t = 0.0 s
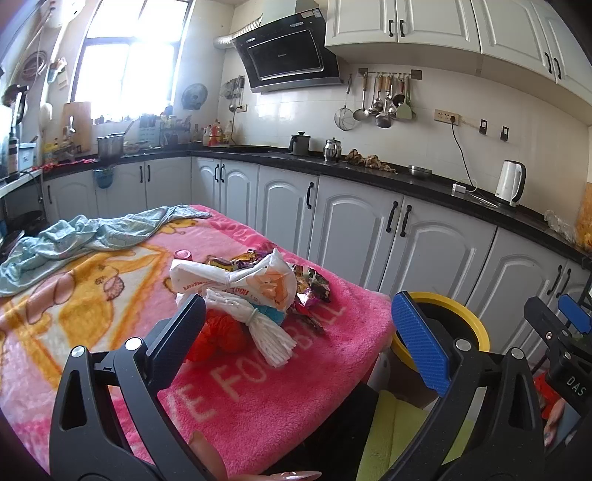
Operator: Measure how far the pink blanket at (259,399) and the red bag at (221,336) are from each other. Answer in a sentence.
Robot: It comes to 8.8 cm.
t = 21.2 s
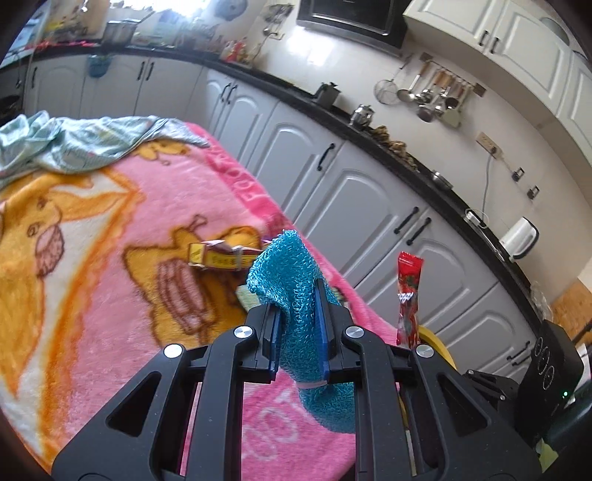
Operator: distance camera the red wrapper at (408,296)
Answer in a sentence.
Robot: It's roughly 15.7 cm from the lens.
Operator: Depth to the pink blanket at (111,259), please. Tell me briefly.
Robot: 19.8 cm from the camera.
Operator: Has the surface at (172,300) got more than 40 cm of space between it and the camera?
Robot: no
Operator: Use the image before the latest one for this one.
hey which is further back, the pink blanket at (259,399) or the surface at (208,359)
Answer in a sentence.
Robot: The surface at (208,359) is further away.
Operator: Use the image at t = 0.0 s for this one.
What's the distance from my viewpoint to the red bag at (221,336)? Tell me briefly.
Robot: Approximately 24.4 cm.
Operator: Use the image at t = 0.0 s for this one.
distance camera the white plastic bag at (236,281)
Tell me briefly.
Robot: Depth: 28.7 cm.
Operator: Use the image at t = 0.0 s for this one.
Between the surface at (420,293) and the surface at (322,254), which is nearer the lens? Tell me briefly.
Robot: Going with the surface at (420,293).
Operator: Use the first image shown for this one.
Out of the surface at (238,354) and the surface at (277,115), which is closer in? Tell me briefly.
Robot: the surface at (238,354)
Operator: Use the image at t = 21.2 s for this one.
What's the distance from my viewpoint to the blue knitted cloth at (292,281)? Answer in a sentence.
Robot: The depth is 10.9 cm.
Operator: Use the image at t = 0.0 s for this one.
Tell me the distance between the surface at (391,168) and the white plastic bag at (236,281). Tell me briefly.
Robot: 119.6 cm
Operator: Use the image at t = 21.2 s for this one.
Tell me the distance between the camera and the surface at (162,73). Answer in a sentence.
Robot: That's 101.5 cm.
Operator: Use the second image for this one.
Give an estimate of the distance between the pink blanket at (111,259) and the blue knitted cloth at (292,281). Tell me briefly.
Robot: 22.8 cm
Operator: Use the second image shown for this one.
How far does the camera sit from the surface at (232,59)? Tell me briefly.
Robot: Somewhere near 139.5 cm.
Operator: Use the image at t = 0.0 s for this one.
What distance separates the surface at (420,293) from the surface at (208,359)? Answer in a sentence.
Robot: It comes to 51.1 cm.
